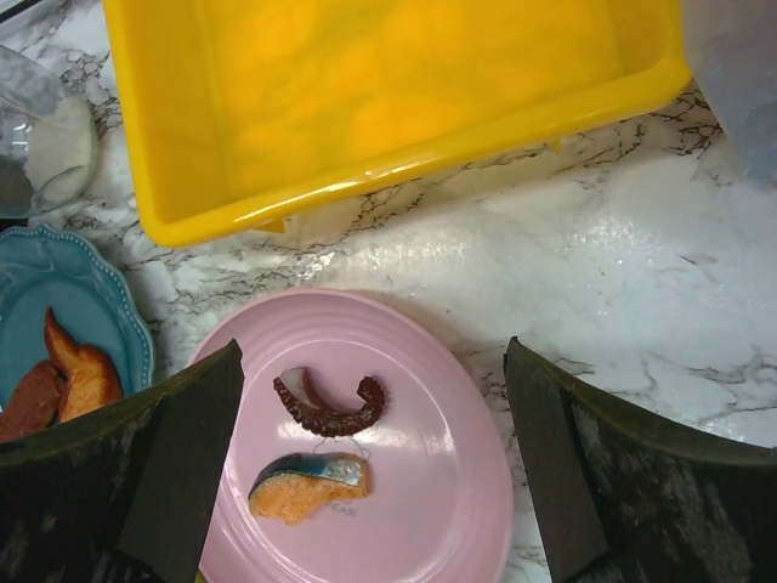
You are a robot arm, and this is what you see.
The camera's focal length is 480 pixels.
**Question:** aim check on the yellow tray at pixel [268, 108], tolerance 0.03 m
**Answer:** no

